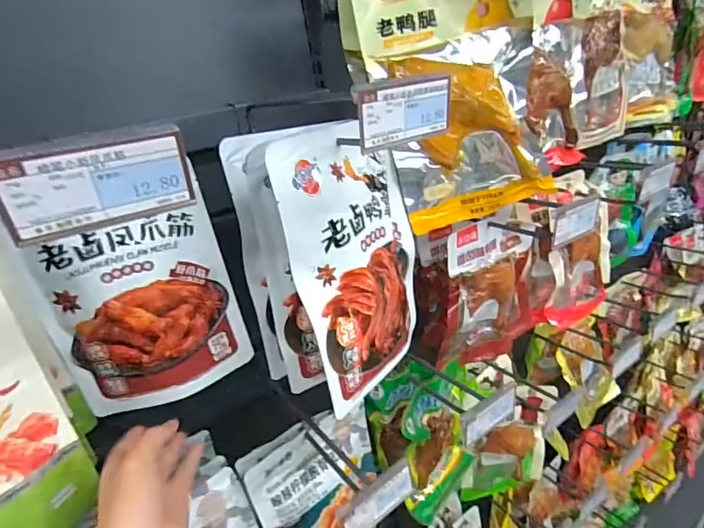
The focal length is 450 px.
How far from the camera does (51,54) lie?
60.7cm

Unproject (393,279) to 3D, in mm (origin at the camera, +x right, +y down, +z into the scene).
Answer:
(43, 15, 454)

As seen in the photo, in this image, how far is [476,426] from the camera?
0.462m

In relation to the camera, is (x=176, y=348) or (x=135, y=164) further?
(x=176, y=348)

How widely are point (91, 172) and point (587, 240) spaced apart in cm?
67.3

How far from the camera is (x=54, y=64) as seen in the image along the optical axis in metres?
0.614

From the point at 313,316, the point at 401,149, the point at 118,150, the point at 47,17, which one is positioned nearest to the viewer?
the point at 118,150

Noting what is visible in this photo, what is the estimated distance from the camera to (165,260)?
1.442 feet

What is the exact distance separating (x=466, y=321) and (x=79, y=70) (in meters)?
0.614

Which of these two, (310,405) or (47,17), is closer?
(310,405)

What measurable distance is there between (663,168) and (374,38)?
0.384 m

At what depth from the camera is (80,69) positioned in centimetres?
63.9

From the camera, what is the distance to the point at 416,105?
0.310 m

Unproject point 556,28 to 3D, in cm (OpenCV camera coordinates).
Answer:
(25.2, -28.9, 53.7)

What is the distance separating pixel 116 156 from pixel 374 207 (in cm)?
24.7

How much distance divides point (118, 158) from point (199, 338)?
0.277 metres

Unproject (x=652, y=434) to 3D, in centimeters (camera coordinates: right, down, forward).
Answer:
(70.7, 40.1, 100.6)

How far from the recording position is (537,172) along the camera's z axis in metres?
0.453

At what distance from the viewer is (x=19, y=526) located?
1.146ft

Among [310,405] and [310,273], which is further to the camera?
[310,405]

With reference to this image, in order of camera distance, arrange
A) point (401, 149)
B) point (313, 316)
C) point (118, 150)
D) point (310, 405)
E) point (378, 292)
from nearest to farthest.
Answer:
1. point (118, 150)
2. point (313, 316)
3. point (378, 292)
4. point (401, 149)
5. point (310, 405)

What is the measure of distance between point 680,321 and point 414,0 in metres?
1.084

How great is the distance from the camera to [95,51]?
64.4 cm
